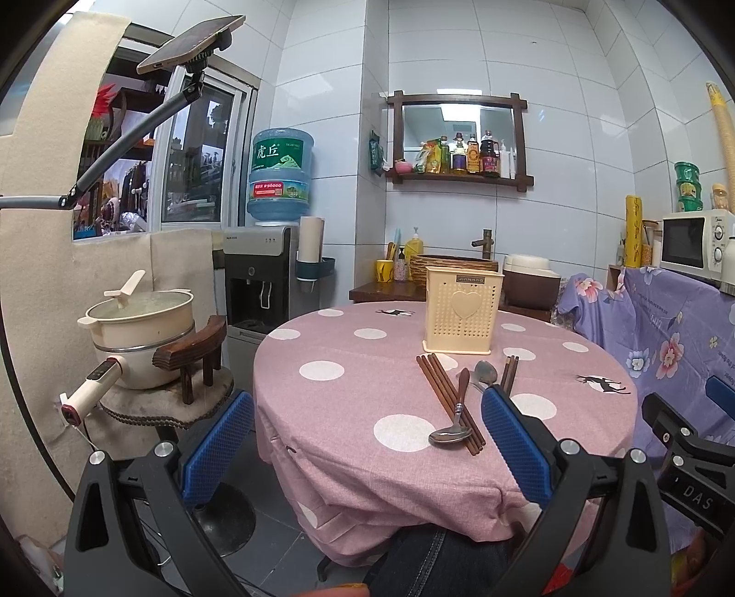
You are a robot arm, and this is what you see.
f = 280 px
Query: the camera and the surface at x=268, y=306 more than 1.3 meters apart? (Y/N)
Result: N.
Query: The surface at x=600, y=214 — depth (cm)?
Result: 106 centimeters.
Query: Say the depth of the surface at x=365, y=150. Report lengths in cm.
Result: 112 centimeters.
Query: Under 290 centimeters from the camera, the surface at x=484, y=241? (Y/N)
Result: Y.
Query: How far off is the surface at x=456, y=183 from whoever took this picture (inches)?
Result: 52 inches.
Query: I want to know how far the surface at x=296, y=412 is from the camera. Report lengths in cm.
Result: 32 centimeters.
